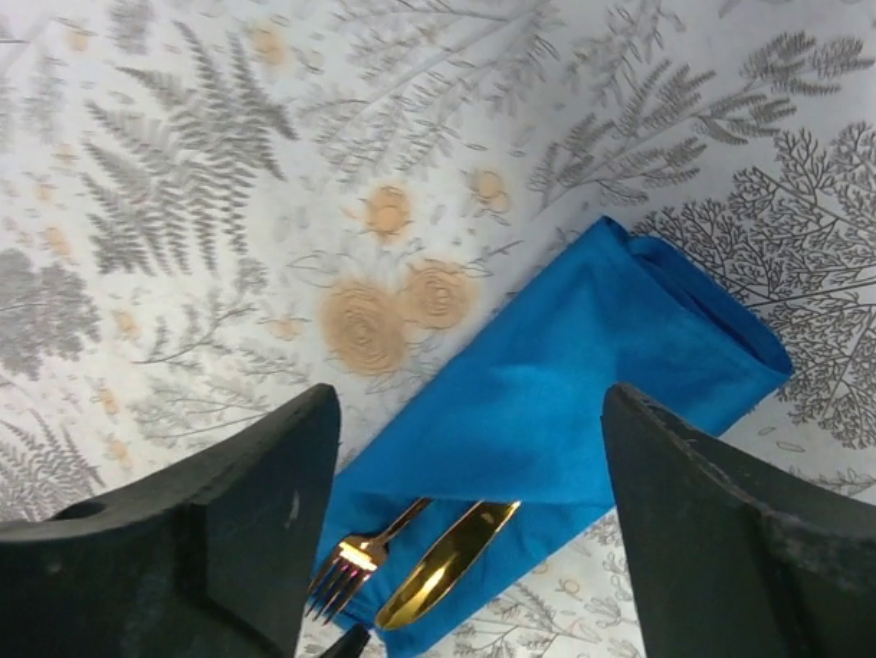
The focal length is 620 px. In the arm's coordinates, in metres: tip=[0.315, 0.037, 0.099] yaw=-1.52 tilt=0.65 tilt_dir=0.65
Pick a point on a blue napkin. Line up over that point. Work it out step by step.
Blue napkin: at (622, 316)
Spot straight below the gripper: (557, 304)
Error right in the image ≈ 0.022 m
Error up in the image ≈ 0.000 m
Image right, in the arm's axes = (cos(yaw), sin(yaw)) = (cos(-1.52), sin(-1.52)) = (0.051, -0.999)
Image up, in the arm's axes = (-sin(yaw), cos(yaw)) = (0.999, 0.051)
Move = error right × image right + error up × image up = 0.022 × (0.051, -0.999) + 0.000 × (0.999, 0.051) = (0.001, -0.022) m
Target = tip + move = (0.315, 0.037) + (0.001, -0.022) = (0.316, 0.015) m
Length of the move = √(0.001² + (-0.022)²) = 0.022 m
Lined up already (within 0.02 m)? 0.022 ≥ 0.02, so no
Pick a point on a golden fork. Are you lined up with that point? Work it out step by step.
Golden fork: at (358, 553)
Spot straight below the gripper: (557, 304)
Error right in the image ≈ -0.095 m
Error up in the image ≈ -0.141 m
Image right, in the arm's axes = (cos(yaw), sin(yaw)) = (cos(-1.52), sin(-1.52)) = (0.051, -0.999)
Image up, in the arm's axes = (-sin(yaw), cos(yaw)) = (0.999, 0.051)
Move = error right × image right + error up × image up = -0.095 × (0.051, -0.999) + (-0.141) × (0.999, 0.051) = (-0.146, 0.088) m
Target = tip + move = (0.315, 0.037) + (-0.146, 0.088) = (0.169, 0.125) m
Length of the move = √((-0.146)² + 0.088²) = 0.170 m
Lined up (within 0.02 m)? 0.170 ≥ 0.02, so no
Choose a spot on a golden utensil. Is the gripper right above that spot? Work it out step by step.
Golden utensil: at (439, 570)
Spot straight below the gripper: (557, 304)
Error right in the image ≈ -0.051 m
Error up in the image ≈ -0.137 m
Image right, in the arm's axes = (cos(yaw), sin(yaw)) = (cos(-1.52), sin(-1.52)) = (0.051, -0.999)
Image up, in the arm's axes = (-sin(yaw), cos(yaw)) = (0.999, 0.051)
Move = error right × image right + error up × image up = -0.051 × (0.051, -0.999) + (-0.137) × (0.999, 0.051) = (-0.139, 0.044) m
Target = tip + move = (0.315, 0.037) + (-0.139, 0.044) = (0.176, 0.081) m
Length of the move = √((-0.139)² + 0.044²) = 0.146 m
Lined up (within 0.02 m)? 0.146 ≥ 0.02, so no
